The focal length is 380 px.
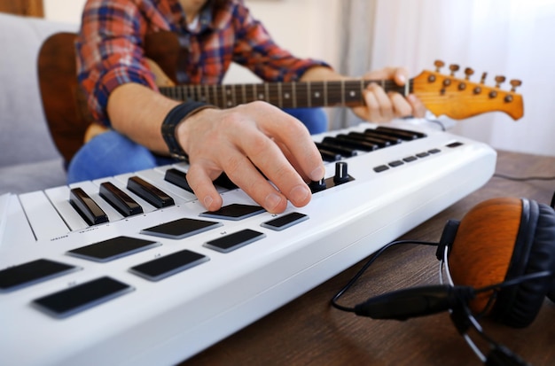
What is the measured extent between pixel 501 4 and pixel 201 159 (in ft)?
4.56

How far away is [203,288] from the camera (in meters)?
0.22

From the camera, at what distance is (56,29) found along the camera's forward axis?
1.26 m

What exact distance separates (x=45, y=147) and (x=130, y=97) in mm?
682

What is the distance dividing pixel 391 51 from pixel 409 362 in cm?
171

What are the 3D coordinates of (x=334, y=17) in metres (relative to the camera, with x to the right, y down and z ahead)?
(0.30, -0.86, 1.99)

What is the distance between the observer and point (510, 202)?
0.88 ft

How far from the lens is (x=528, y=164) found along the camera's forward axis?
2.70 ft

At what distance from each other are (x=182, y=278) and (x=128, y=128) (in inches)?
21.7

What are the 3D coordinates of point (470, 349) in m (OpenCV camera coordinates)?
(0.12, 0.11, 0.24)

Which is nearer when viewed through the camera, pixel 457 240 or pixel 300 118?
pixel 457 240

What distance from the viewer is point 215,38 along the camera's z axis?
3.80ft

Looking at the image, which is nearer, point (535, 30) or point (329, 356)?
point (329, 356)

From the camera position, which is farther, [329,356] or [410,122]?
[410,122]

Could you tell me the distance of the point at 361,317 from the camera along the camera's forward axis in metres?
0.28

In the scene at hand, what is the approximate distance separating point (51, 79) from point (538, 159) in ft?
4.50

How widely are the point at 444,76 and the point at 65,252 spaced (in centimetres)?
87

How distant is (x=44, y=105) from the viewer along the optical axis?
1192mm

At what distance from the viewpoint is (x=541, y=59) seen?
4.09ft

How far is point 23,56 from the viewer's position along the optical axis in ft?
3.81

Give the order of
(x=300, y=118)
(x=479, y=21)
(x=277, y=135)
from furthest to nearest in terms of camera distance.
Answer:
(x=479, y=21)
(x=300, y=118)
(x=277, y=135)

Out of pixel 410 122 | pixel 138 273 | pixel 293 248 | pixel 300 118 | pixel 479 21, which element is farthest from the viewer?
pixel 479 21

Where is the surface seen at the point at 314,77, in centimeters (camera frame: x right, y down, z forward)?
(11, -32, 117)
